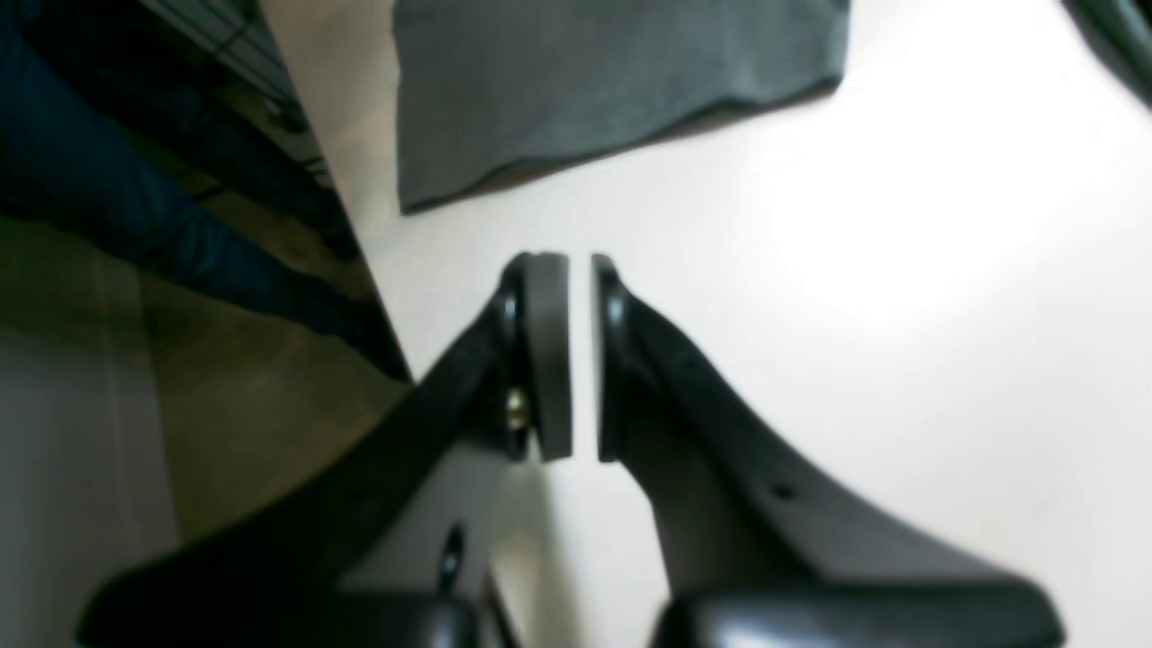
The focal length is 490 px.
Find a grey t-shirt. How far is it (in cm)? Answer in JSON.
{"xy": [545, 82], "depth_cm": 20.0}
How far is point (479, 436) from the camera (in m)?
0.081
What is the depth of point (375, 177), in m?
0.216
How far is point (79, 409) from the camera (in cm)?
124.8
